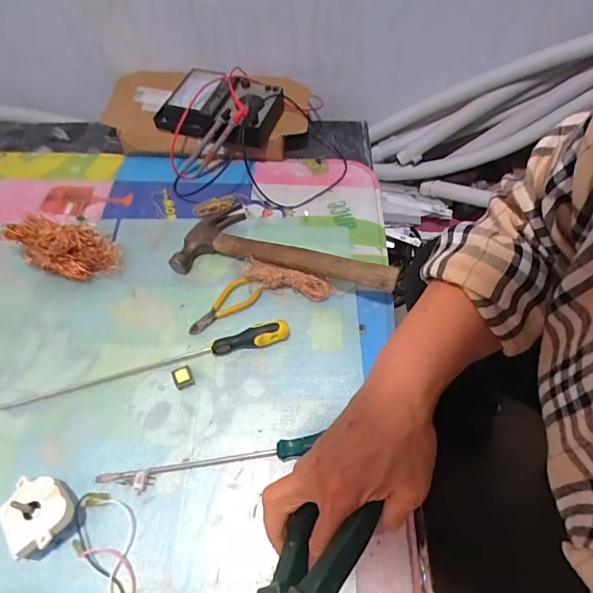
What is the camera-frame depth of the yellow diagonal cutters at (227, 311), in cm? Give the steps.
Edge pixels: (189, 333), (260, 286)
Actual size parallel to the image plane ~ 11.3 cm
Size in pixels = sqrt((260 - 189)**2 + (333 - 286)**2) = 85 px
Focal length ~ 440 px
Distance from the camera = focal length * actual size / size in pixels = 440 * 11.3 / 85 = 58.5 cm
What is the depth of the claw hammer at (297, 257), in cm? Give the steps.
Edge pixels: (171, 256), (400, 276)
Actual size parallel to the image plane ~ 31.0 cm
Size in pixels = sqrt((400 - 171)**2 + (276 - 256)**2) = 230 px
Distance from the camera = focal length * actual size / size in pixels = 440 * 31.0 / 230 = 59.3 cm
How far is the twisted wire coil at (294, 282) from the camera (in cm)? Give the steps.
Edge pixels: (244, 270), (334, 292)
Actual size parallel to the image plane ~ 12.2 cm
Size in pixels = sqrt((334 - 244)**2 + (292 - 270)**2) = 93 px
Distance from the camera = focal length * actual size / size in pixels = 440 * 12.2 / 93 = 57.7 cm
